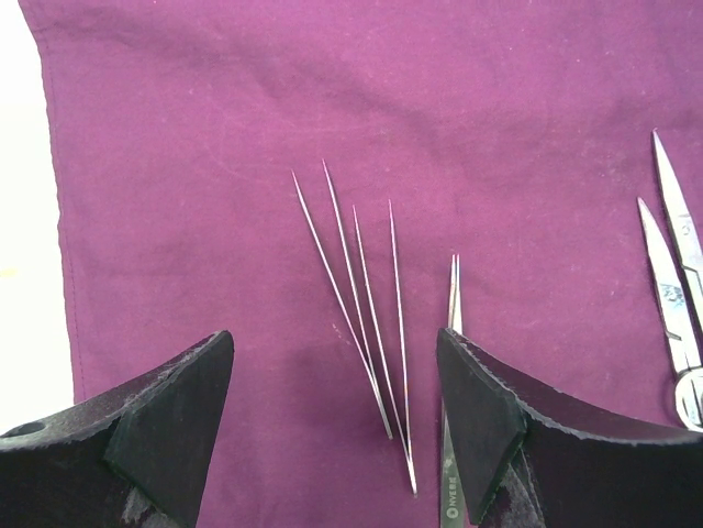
What's the depth of pixel (x=581, y=41) in this frame? (Unit: m) No need to be exact. Just the number.
Answer:
0.21
How far into the scene is pixel (x=258, y=94), counting from the camera? (Unit: m) No need to be exact. Just the number.
Answer:
0.21
How far back from the lens is pixel (x=134, y=43)? (Unit: m) No need to be exact. Just the number.
Answer:
0.22
camera to pixel (x=183, y=127) distance pls
(Unit: m) No need to be exact. Just the number.
Answer:
0.21
Is pixel (x=29, y=319) less than 0.5 m from the camera? (Y/N)
Answer:
Y.
